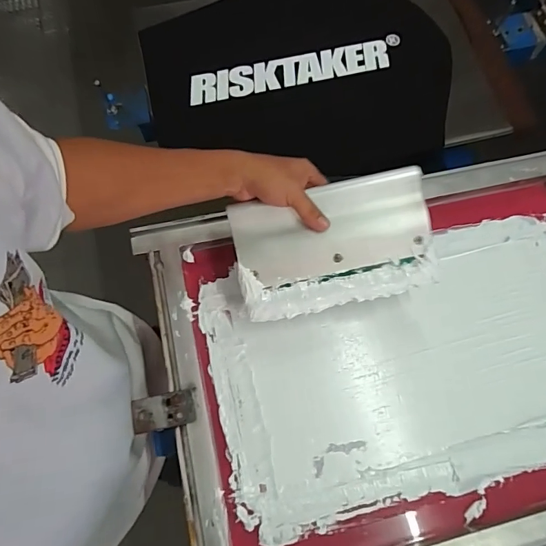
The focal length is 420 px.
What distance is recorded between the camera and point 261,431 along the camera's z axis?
1.654 feet

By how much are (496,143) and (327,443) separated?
1.753ft

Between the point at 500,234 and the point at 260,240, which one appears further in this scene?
the point at 500,234

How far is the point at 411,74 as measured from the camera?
2.336ft

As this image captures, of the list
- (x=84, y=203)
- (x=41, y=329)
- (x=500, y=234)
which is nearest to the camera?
(x=41, y=329)

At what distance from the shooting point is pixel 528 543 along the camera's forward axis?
457 millimetres

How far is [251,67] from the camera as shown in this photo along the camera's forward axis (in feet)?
2.344

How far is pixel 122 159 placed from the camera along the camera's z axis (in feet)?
1.426

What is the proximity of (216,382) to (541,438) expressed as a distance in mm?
406

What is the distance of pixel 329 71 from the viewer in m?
0.716

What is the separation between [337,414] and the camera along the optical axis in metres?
0.524

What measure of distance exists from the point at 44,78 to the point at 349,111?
1.800 meters

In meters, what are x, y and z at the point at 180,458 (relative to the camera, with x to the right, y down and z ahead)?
(-0.105, 0.210, 0.480)

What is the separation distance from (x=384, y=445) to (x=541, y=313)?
283 mm

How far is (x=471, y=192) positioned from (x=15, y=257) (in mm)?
582

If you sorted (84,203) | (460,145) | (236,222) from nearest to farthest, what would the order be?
(84,203), (236,222), (460,145)

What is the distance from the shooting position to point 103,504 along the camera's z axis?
1.369 feet

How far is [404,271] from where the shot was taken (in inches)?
19.92

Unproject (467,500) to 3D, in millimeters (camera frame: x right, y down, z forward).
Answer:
(227, 265, 494)

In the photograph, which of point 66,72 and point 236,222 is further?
point 66,72

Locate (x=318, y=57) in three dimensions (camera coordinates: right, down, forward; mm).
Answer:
(77, -369, 725)

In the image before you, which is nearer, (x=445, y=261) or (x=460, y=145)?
(x=445, y=261)

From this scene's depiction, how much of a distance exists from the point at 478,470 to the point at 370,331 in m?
0.204
